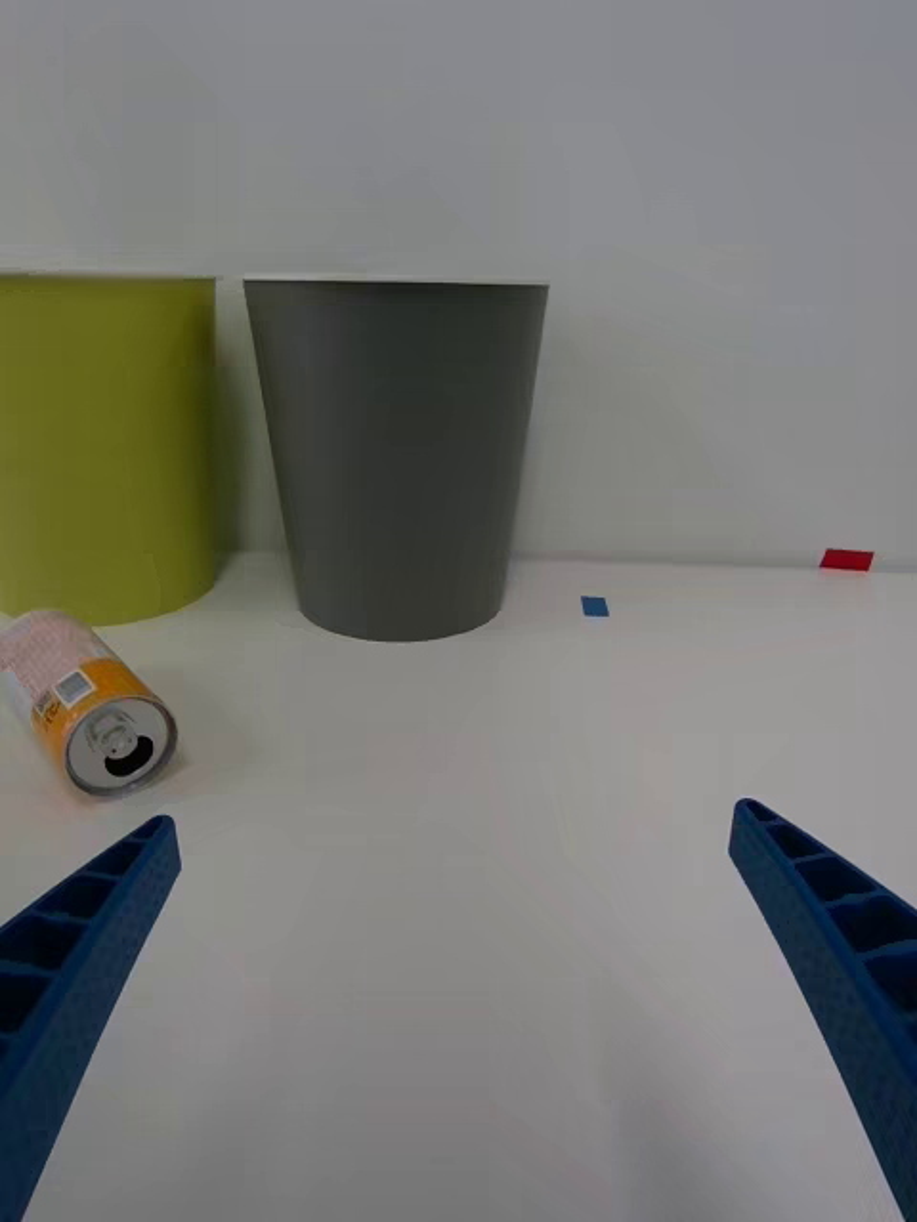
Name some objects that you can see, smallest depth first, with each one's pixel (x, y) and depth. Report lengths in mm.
1. orange soda can: [96, 720]; 334 mm
2. dark gray bin: [398, 413]; 438 mm
3. yellow-green bin: [107, 382]; 455 mm
4. blue tape piece: [593, 606]; 576 mm
5. red tape piece: [833, 558]; 672 mm

